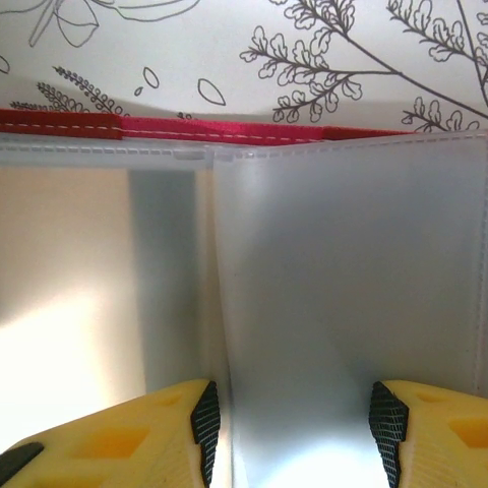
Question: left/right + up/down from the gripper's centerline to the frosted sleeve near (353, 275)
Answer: 0.011 m right / 0.031 m up.

